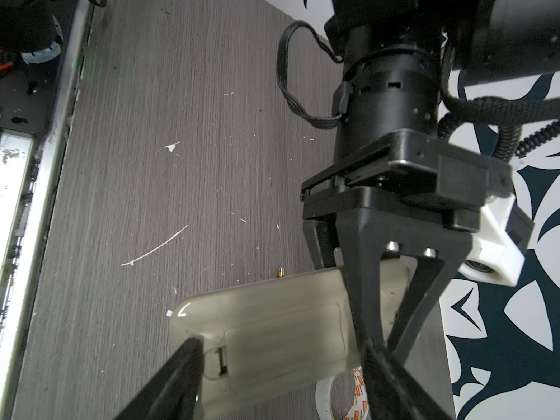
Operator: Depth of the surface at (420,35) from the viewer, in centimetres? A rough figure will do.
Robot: about 12 centimetres
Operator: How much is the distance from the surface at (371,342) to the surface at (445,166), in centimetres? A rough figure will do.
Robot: about 7 centimetres
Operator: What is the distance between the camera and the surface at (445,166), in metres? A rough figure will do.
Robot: about 0.09 metres
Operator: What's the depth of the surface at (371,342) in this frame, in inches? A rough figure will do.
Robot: about 3 inches
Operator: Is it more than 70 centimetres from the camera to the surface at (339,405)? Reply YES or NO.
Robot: NO
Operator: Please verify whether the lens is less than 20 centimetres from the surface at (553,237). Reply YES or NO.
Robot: NO
